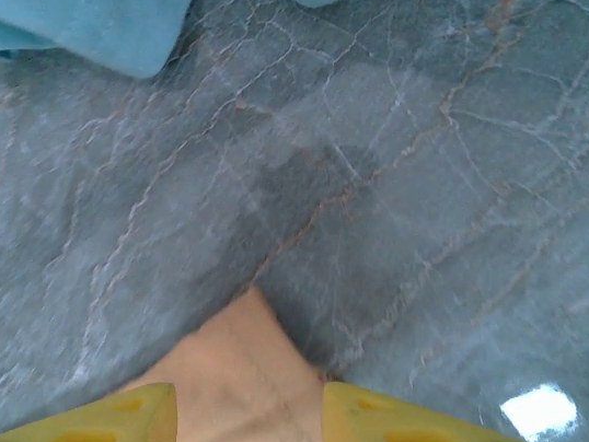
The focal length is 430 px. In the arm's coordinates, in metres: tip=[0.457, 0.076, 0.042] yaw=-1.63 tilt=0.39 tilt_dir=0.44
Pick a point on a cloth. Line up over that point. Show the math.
Cloth: pixel (123, 25)
Going straight down, the gripper lands at: (261, 371)
Error right in the picture ≈ -0.028 m
Error up in the picture ≈ 0.081 m
Picture right, in the arm's axes = (cos(yaw), sin(yaw)) = (cos(-1.63), sin(-1.63)) = (-0.059, -0.998)
Picture up, in the arm's axes = (-sin(yaw), cos(yaw)) = (0.998, -0.059)
Move = error right × picture right + error up × picture up = -0.028 × (-0.059, -0.998) + 0.081 × (0.998, -0.059) = (0.082, 0.023) m
New position = tip + move = (0.457, 0.076) + (0.082, 0.023) = (0.539, 0.099) m
Length of the move = √(0.082² + 0.023²) = 0.085 m
Lined up before the move (within 0.02 m)? 0.085 ≥ 0.02, so no
